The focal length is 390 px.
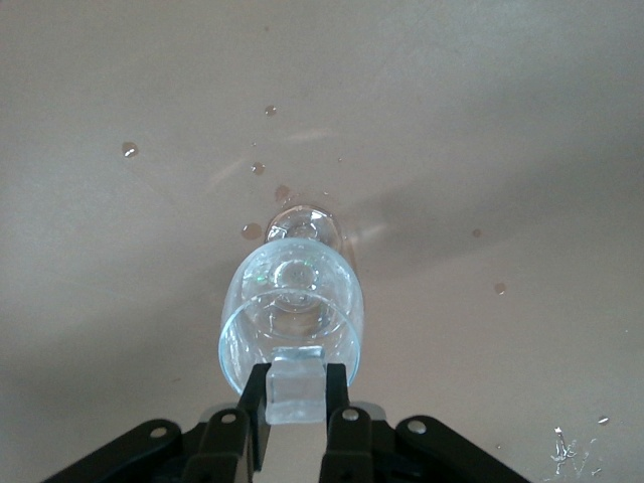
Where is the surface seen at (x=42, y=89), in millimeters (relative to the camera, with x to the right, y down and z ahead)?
(-241, -132, 330)

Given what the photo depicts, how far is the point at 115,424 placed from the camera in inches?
16.38

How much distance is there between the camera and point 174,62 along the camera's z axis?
325mm

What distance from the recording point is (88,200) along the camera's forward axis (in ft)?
1.162

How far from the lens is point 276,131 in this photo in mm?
339

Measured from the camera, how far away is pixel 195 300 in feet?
1.244

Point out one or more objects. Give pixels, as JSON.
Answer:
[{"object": "glass", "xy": [292, 302]}]

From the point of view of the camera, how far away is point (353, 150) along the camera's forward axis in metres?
0.343

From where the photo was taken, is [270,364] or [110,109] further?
[110,109]

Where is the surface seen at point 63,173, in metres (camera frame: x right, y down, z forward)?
(-0.235, -0.063, 0.348)

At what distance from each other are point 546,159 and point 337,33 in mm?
214

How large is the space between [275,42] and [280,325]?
229 mm

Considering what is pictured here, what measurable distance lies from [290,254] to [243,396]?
0.486ft

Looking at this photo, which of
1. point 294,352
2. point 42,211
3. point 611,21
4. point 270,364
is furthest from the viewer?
point 42,211

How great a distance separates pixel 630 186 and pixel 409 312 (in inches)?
9.13

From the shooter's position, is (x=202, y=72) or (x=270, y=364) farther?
(x=202, y=72)

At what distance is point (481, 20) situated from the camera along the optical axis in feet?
1.041

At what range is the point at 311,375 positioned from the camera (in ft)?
0.467
